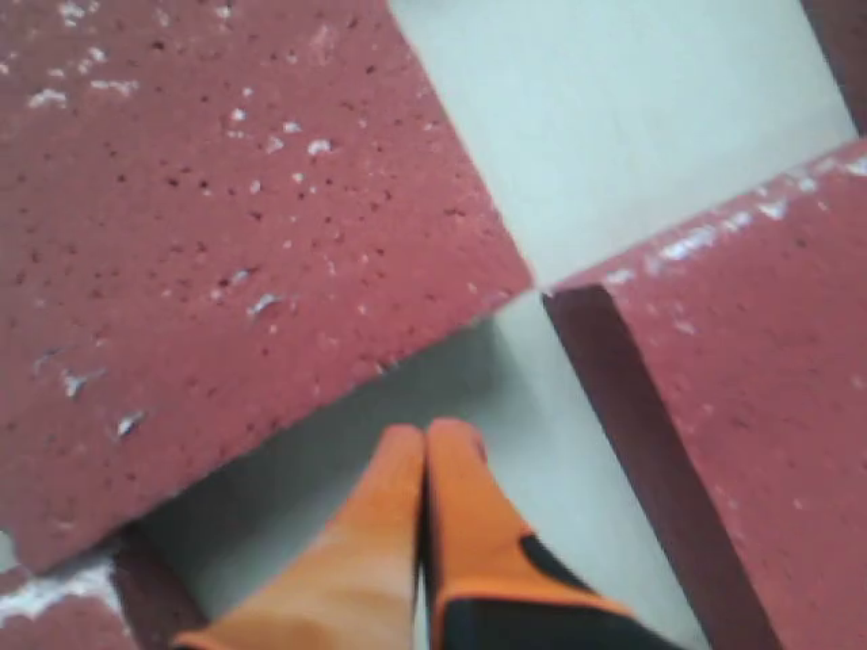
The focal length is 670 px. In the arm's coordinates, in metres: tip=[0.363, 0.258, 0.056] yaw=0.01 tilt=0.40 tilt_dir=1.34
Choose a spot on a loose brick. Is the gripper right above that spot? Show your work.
Loose brick: at (232, 230)
Spot straight below the gripper: (399, 415)
Offset right in the image ~ -0.039 m
Offset up in the image ~ 0.045 m
Image right, in the arm's axes = (cos(yaw), sin(yaw)) = (cos(0.01), sin(0.01)) = (1.000, 0.010)
Image up, in the arm's axes = (-sin(yaw), cos(yaw)) = (-0.010, 1.000)
Move = offset right * image right + offset up * image up = -0.039 * (1.000, 0.010) + 0.045 * (-0.010, 1.000) = (-0.039, 0.045) m
Goal = tip + move = (0.363, 0.258) + (-0.039, 0.045) = (0.324, 0.303) m
Distance to move = sqrt((-0.039)**2 + 0.045**2) = 0.060 m
Lined up (within 0.02 m)? 0.060 >= 0.02, so no
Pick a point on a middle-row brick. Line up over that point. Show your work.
Middle-row brick: at (757, 405)
Spot straight below the gripper: (399, 415)
Offset right in the image ~ 0.080 m
Offset up in the image ~ 0.009 m
Image right, in the arm's axes = (cos(yaw), sin(yaw)) = (cos(0.01), sin(0.01)) = (1.000, 0.010)
Image up, in the arm's axes = (-sin(yaw), cos(yaw)) = (-0.010, 1.000)
Move = offset right * image right + offset up * image up = 0.080 * (1.000, 0.010) + 0.009 * (-0.010, 1.000) = (0.080, 0.010) m
Goal = tip + move = (0.363, 0.258) + (0.080, 0.010) = (0.443, 0.268) m
Distance to move = sqrt(0.080**2 + 0.010**2) = 0.081 m
Lined up to begin with (within 0.02 m)? 0.081 >= 0.02, so no
